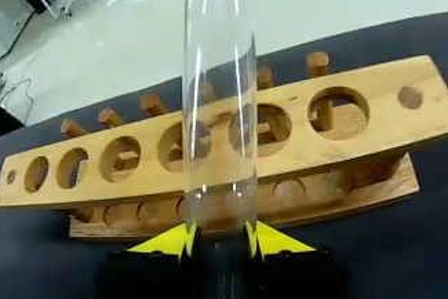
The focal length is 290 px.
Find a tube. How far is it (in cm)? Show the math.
Location: (218, 32)
Edge pixels: (185, 177), (255, 177)
Size in pixels = 255 - 185 = 70 px
True size ≈ 2.3 cm
Depth = focal length × true size / size in pixels = 290 × 2.3 / 70 = 9.5 cm
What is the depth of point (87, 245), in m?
0.19
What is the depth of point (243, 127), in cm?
9.2
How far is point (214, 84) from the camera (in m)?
0.10
